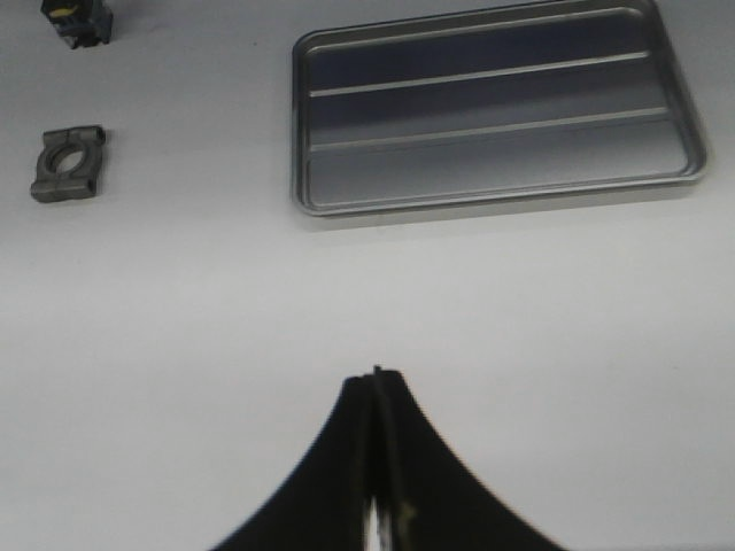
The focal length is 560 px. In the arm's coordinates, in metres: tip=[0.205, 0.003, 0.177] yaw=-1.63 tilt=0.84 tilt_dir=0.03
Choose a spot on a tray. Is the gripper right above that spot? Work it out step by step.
Tray: pixel (532, 100)
Going straight down, the gripper lands at: (419, 496)
Offset right in the picture: about 0.084 m
Offset up in the picture: about 0.225 m
Picture right, in the arm's axes = (cos(yaw), sin(yaw)) = (cos(-1.63), sin(-1.63)) = (-0.059, -0.998)
Picture up, in the arm's axes = (-sin(yaw), cos(yaw)) = (0.998, -0.059)
Move = offset right * picture right + offset up * picture up = 0.084 * (-0.059, -0.998) + 0.225 * (0.998, -0.059) = (0.220, -0.097) m
New position = tip + move = (0.205, 0.003) + (0.220, -0.097) = (0.425, -0.094) m
Length of the move = sqrt(0.220^2 + (-0.097)^2) = 0.240 m
Lined up (within 0.02 m)? 0.240 >= 0.02, so no
